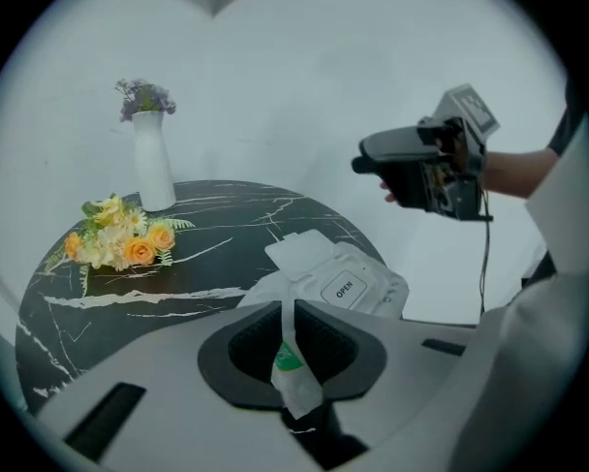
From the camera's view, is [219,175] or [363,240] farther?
[219,175]

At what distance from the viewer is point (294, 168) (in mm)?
538

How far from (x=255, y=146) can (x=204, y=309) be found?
1.967 ft

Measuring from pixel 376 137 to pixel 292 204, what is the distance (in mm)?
332

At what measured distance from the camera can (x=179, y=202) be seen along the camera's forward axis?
0.335 m

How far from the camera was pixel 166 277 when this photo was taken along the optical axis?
0.151 m

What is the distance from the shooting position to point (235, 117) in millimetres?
477

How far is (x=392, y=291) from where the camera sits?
143 mm

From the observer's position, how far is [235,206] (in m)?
0.363

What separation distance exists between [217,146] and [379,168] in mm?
695

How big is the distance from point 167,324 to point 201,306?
43 mm

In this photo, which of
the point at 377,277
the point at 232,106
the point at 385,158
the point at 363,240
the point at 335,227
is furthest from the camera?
the point at 232,106

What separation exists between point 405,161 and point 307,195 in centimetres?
47.1

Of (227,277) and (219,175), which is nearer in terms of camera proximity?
(227,277)

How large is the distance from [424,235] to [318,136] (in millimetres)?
595

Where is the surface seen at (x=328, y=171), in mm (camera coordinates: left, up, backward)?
(-130, 243, -512)

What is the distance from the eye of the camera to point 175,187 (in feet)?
1.392

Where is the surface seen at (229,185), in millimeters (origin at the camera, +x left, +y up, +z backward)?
(251, 194, -512)

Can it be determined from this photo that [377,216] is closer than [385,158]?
No

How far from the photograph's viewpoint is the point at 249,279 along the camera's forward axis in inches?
7.25

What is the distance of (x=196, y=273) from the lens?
0.559ft

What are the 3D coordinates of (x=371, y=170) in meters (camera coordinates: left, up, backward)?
(-0.091, 0.077, -0.153)

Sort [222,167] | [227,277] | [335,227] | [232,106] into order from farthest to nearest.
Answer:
[222,167] > [232,106] > [335,227] > [227,277]
